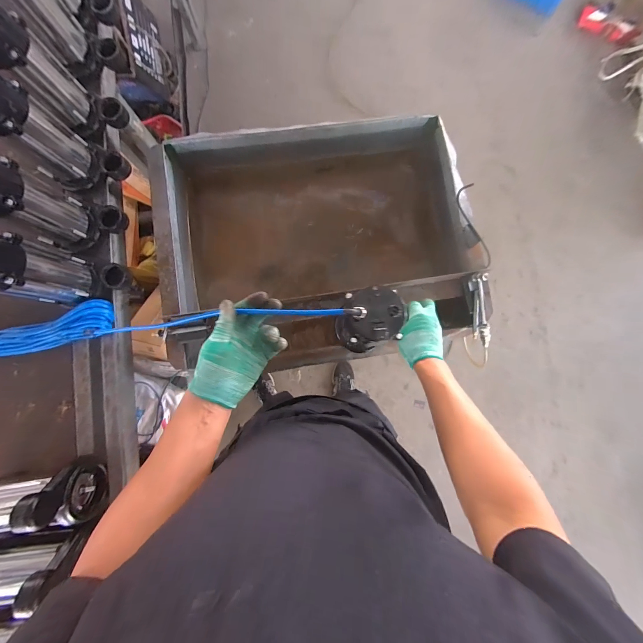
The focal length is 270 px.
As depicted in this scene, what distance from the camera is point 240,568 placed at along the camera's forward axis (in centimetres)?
19.3

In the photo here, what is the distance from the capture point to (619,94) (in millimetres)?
1436

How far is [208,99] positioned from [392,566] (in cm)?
191.7

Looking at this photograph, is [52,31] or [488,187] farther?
[488,187]

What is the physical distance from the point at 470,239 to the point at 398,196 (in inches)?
12.23

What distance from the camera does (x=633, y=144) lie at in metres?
1.437

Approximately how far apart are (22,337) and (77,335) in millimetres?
100

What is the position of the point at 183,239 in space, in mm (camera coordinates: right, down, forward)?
(-349, -208, 695)

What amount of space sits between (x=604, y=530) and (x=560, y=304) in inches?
43.78

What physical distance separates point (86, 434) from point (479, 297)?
36.39 inches

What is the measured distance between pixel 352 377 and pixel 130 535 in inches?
43.53

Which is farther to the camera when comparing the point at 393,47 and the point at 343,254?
the point at 393,47

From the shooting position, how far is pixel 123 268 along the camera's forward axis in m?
0.619

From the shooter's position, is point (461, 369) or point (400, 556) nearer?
point (400, 556)

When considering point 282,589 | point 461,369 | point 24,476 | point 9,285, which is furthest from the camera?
point 461,369

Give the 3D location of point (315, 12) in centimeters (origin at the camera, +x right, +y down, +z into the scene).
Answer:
(-3.4, -166.7, 147.9)

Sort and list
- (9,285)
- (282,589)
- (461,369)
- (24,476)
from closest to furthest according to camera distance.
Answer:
1. (282,589)
2. (9,285)
3. (24,476)
4. (461,369)

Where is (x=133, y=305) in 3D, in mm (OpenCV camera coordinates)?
(-845, -73, 1233)

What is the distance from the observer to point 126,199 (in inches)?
45.19

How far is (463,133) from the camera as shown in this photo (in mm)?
1473

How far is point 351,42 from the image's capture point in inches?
58.56

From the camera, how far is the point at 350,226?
0.844 metres

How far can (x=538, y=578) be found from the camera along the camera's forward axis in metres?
0.240
